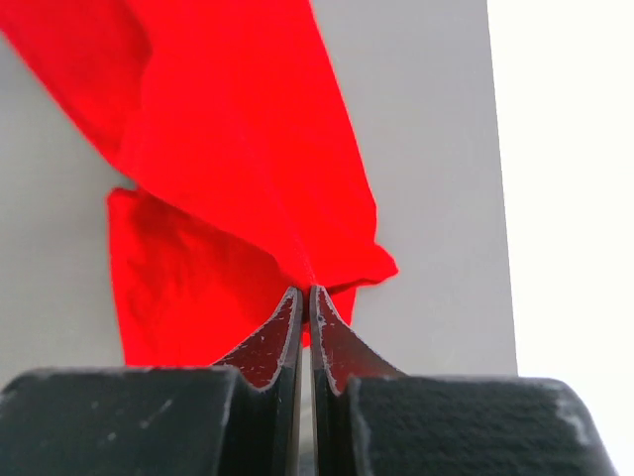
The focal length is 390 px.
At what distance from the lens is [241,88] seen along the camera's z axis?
33.3 cm

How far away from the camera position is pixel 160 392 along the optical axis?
0.106 ft

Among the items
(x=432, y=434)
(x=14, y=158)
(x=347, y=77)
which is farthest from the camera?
(x=347, y=77)

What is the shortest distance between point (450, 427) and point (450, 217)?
0.504 m

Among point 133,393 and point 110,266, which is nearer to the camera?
point 133,393

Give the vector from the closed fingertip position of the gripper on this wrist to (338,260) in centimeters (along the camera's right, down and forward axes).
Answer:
(2.5, -0.1, 23.9)

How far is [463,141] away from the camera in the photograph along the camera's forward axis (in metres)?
0.507

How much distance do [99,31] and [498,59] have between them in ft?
1.578

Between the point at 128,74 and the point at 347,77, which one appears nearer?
the point at 128,74

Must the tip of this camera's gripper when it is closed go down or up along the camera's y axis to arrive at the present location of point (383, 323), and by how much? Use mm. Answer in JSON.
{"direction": "down", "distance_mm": 76}

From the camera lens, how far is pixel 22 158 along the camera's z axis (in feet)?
0.838

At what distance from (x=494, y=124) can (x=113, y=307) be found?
522 millimetres

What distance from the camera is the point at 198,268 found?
321mm

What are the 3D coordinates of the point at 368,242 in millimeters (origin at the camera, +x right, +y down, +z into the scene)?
(55, 1, 418)

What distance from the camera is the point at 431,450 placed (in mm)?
30

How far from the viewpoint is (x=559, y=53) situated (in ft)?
1.515

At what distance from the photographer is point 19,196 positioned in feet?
0.841

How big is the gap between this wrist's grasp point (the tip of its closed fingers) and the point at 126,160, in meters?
0.209

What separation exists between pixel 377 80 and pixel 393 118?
4.4 centimetres

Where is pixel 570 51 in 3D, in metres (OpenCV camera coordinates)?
(0.299, -0.225, 0.453)

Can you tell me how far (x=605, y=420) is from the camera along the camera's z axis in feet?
1.813

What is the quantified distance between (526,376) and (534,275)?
0.186m

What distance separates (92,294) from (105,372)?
0.294 meters

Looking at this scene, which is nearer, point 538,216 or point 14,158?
point 14,158

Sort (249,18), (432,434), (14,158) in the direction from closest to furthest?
(432,434), (14,158), (249,18)

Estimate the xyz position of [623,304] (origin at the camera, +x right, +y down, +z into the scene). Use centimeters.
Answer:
(39.2, 8.1, 48.9)

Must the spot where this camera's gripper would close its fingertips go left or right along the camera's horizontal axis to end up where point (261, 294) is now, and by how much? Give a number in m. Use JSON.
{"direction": "left", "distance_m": 0.045}
